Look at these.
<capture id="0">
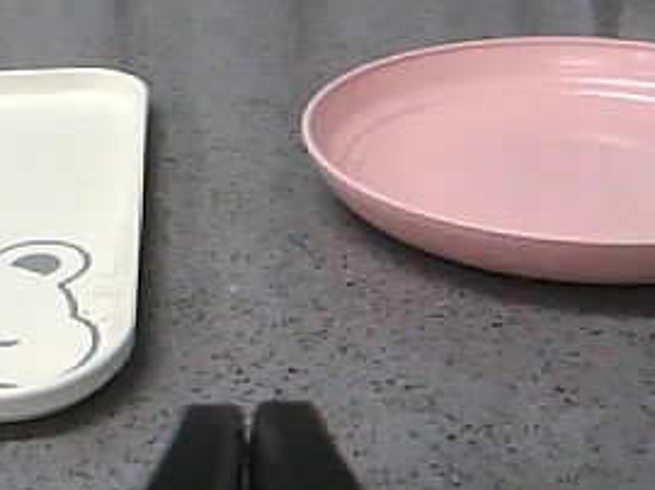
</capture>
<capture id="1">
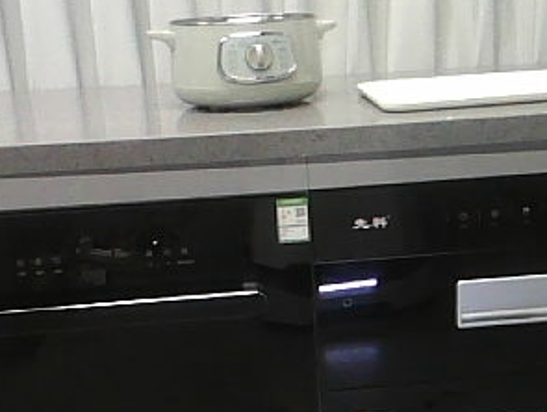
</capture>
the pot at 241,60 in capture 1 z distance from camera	139.0 centimetres
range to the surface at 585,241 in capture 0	35.3 centimetres
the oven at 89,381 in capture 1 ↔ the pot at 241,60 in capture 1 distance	52.4 centimetres
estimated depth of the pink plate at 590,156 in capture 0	46.9 centimetres
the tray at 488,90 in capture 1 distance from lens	145.1 centimetres
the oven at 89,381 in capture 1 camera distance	135.6 centimetres
